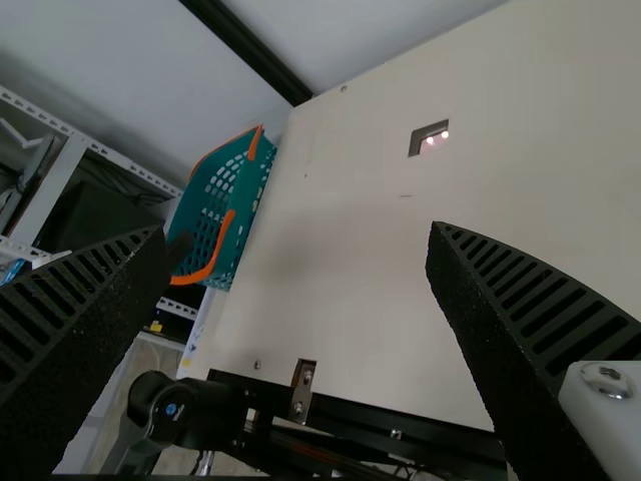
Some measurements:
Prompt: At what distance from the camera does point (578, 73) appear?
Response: 45.7 centimetres

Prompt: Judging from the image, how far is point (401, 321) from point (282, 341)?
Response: 21.1 centimetres

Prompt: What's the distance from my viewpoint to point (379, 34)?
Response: 74.1 centimetres

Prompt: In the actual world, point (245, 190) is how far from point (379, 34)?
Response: 39.9 centimetres

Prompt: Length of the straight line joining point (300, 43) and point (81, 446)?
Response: 269.0 centimetres

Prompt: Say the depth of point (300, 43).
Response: 79.8 centimetres

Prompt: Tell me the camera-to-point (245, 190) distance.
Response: 81.8 centimetres

